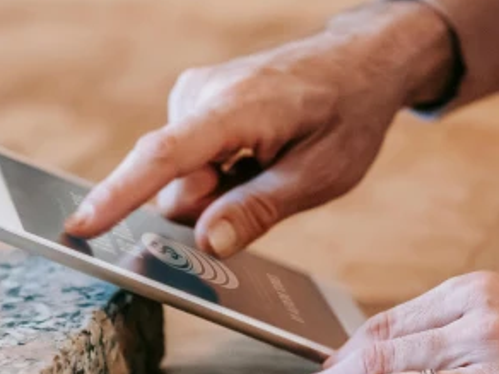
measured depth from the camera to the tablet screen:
895 millimetres.
